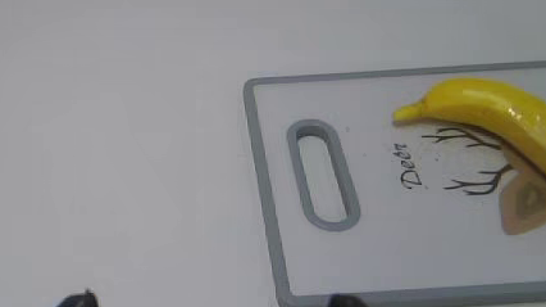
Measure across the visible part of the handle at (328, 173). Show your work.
Actual size ≈ 4.0 cm
Opposite edges: (297, 183), (347, 167)
Apparent size = √((347 − 297)² + (183 − 167)²) = 52 px
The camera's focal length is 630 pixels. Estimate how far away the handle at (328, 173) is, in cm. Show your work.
Depth = focal length × actual size / apparent size = 630 × 4.0 / 52 = 48.5 cm
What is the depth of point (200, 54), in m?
0.582
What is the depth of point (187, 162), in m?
0.486
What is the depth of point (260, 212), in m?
0.450
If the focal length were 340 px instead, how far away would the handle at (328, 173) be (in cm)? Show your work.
Depth = focal length × actual size / apparent size = 340 × 4.0 / 52 = 26.2 cm
